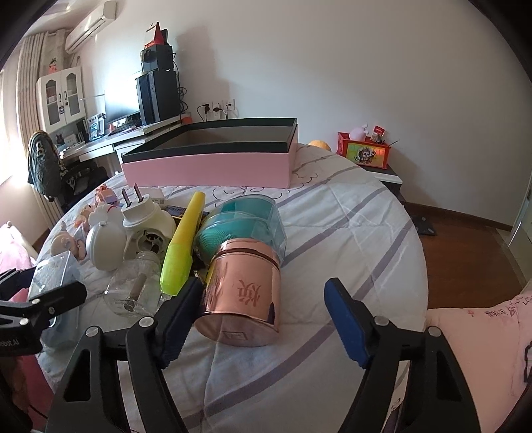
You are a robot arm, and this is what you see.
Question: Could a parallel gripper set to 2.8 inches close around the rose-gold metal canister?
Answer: yes

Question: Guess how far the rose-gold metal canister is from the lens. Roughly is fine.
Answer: about 3 inches

